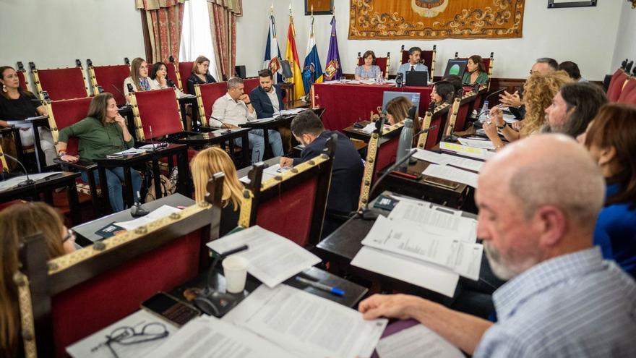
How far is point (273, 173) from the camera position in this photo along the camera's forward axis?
2404 mm

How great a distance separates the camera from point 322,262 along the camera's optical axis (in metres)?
1.68

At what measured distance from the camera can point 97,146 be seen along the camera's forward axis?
10.3 feet

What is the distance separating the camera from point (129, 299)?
3.39 ft

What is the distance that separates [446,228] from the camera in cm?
148

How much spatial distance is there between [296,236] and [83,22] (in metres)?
4.99

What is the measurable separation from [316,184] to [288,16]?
24.9 feet

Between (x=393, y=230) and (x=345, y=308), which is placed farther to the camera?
(x=393, y=230)

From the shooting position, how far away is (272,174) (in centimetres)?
239

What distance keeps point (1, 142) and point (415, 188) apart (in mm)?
3627

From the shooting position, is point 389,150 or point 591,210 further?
point 389,150

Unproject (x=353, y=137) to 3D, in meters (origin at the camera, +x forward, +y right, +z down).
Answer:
(3.83, 0.33, -0.39)

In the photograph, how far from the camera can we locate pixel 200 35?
6.80 meters

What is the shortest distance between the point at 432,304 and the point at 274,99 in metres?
4.15

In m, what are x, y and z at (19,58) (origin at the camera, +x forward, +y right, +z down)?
(4.61, -3.38, -1.37)

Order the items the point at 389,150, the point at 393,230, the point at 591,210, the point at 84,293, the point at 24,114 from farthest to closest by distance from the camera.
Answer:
the point at 24,114 > the point at 389,150 > the point at 393,230 > the point at 84,293 > the point at 591,210

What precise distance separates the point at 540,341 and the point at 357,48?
7708 mm

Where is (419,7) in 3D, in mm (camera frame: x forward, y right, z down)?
(6953, 1734, -2925)

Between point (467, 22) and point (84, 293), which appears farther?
point (467, 22)

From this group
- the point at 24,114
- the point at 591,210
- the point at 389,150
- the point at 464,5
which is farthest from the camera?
the point at 464,5

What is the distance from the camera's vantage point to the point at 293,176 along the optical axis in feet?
4.86

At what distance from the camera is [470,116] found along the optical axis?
4.23 m

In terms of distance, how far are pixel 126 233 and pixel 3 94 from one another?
4271 mm
